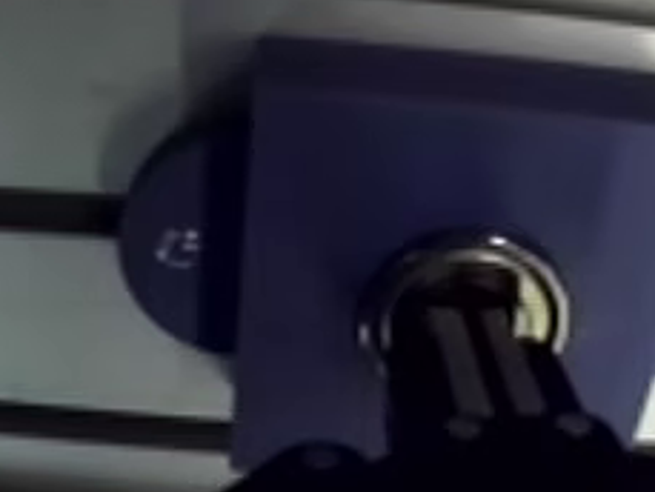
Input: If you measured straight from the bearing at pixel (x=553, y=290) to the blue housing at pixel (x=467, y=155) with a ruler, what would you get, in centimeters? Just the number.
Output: 2.7
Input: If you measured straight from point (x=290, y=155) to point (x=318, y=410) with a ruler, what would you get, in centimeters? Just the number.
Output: 4.8
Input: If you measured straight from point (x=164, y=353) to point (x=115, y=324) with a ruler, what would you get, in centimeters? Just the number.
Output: 1.1
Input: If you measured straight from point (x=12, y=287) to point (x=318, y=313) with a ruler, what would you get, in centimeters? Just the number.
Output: 6.6
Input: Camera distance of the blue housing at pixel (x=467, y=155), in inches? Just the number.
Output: 6.6
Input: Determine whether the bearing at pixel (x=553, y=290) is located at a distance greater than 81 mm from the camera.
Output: yes
